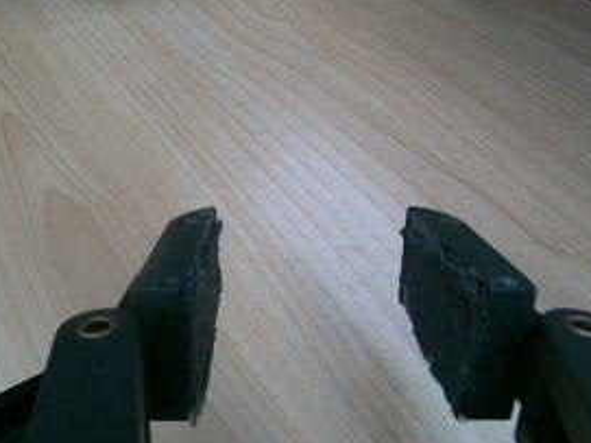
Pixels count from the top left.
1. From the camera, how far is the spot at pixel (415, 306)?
~0.097 meters
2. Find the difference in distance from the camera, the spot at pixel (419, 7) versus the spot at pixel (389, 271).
~0.054 meters
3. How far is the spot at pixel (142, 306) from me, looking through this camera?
~0.069 meters
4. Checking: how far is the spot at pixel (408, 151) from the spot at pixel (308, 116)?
~0.043 meters
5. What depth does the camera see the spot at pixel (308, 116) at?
~0.195 meters
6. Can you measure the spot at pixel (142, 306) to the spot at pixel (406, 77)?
~0.162 meters
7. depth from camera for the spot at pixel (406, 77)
~0.197 meters
